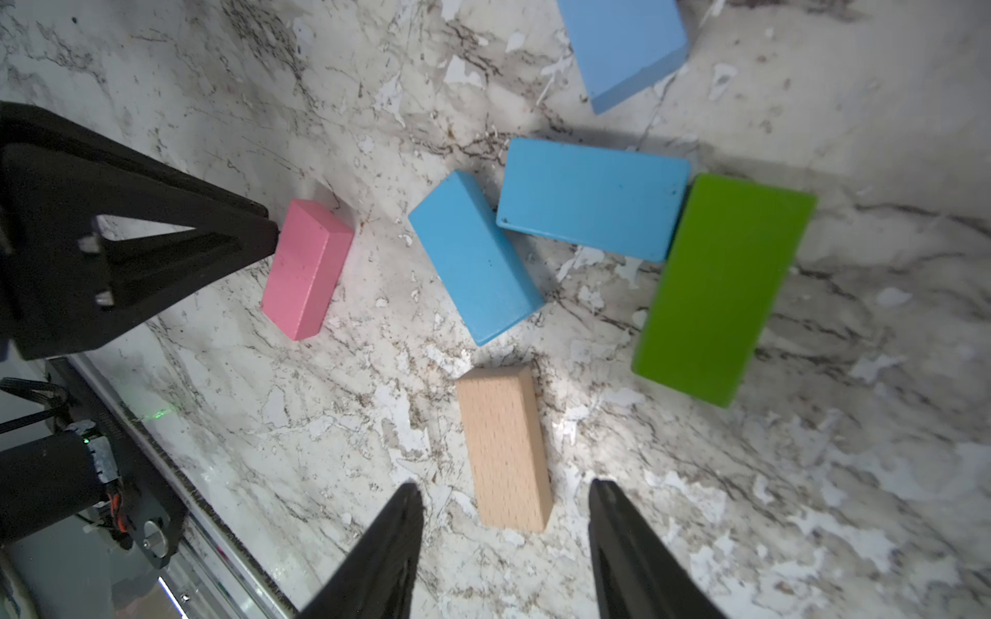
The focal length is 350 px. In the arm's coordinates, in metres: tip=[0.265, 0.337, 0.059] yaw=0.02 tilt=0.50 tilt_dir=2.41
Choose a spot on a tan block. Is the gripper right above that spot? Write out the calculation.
Tan block: pixel (497, 398)
Where the gripper would land: (544, 426)
Error right in the picture ≈ -0.017 m
Error up in the picture ≈ 0.012 m
Picture right, in the arm's axes = (cos(yaw), sin(yaw)) = (cos(0.02), sin(0.02)) = (1.000, 0.020)
Picture up, in the arm's axes = (-sin(yaw), cos(yaw)) = (-0.020, 1.000)
Move = error right × picture right + error up × picture up = -0.017 × (1.000, 0.020) + 0.012 × (-0.020, 1.000) = (-0.017, 0.012) m
New position = tip + move = (0.265, 0.337) + (-0.017, 0.012) = (0.248, 0.349) m
Distance to move = √((-0.017)² + 0.012²) = 0.021 m
Lined up (within 0.02 m)? 0.021 ≥ 0.02, so no
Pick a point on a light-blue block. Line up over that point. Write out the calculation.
Light-blue block: pixel (486, 280)
Where the gripper would land: (544, 426)
Error right in the picture ≈ -0.021 m
Error up in the picture ≈ 0.055 m
Picture right, in the arm's axes = (cos(yaw), sin(yaw)) = (cos(0.02), sin(0.02)) = (1.000, 0.020)
Picture up, in the arm's axes = (-sin(yaw), cos(yaw)) = (-0.020, 1.000)
Move = error right × picture right + error up × picture up = -0.021 × (1.000, 0.020) + 0.055 × (-0.020, 1.000) = (-0.022, 0.055) m
New position = tip + move = (0.265, 0.337) + (-0.022, 0.055) = (0.243, 0.392) m
Distance to move = √((-0.022)² + 0.055²) = 0.059 m
Already lined up (within 0.02 m)? 0.059 ≥ 0.02, so no
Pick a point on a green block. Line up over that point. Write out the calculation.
Green block: pixel (741, 226)
Where the gripper would land: (544, 426)
Error right in the picture ≈ 0.058 m
Error up in the picture ≈ 0.072 m
Picture right, in the arm's axes = (cos(yaw), sin(yaw)) = (cos(0.02), sin(0.02)) = (1.000, 0.020)
Picture up, in the arm's axes = (-sin(yaw), cos(yaw)) = (-0.020, 1.000)
Move = error right × picture right + error up × picture up = 0.058 × (1.000, 0.020) + 0.072 × (-0.020, 1.000) = (0.057, 0.073) m
New position = tip + move = (0.265, 0.337) + (0.057, 0.073) = (0.322, 0.410) m
Distance to move = √(0.057² + 0.073²) = 0.093 m
Already lined up (within 0.02 m)? 0.093 ≥ 0.02, so no
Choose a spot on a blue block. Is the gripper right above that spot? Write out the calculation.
Blue block: pixel (600, 198)
Where the gripper would land: (544, 426)
Error right in the picture ≈ 0.020 m
Error up in the picture ≈ 0.081 m
Picture right, in the arm's axes = (cos(yaw), sin(yaw)) = (cos(0.02), sin(0.02)) = (1.000, 0.020)
Picture up, in the arm's axes = (-sin(yaw), cos(yaw)) = (-0.020, 1.000)
Move = error right × picture right + error up × picture up = 0.020 × (1.000, 0.020) + 0.081 × (-0.020, 1.000) = (0.018, 0.081) m
New position = tip + move = (0.265, 0.337) + (0.018, 0.081) = (0.283, 0.418) m
Distance to move = √(0.018² + 0.081²) = 0.083 m
Lined up (within 0.02 m)? 0.083 ≥ 0.02, so no
